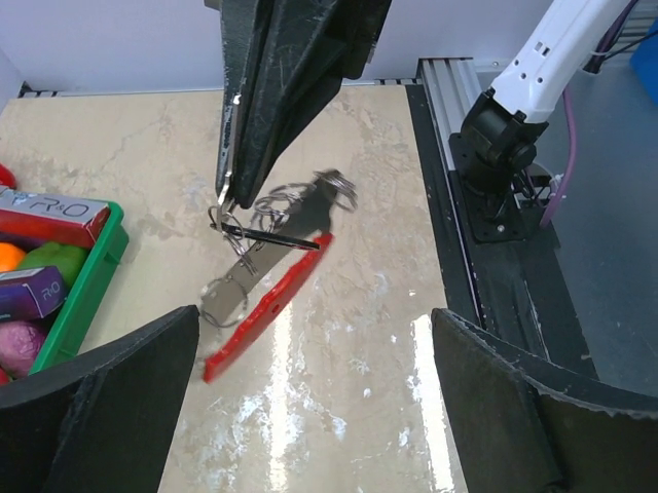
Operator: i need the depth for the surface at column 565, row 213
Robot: 21.9 in
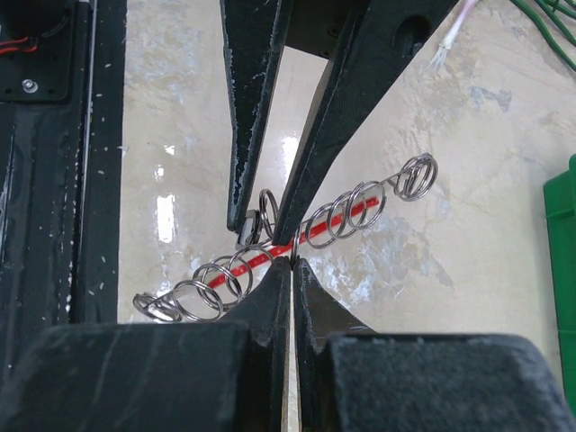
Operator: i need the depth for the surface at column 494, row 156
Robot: 16.6 in
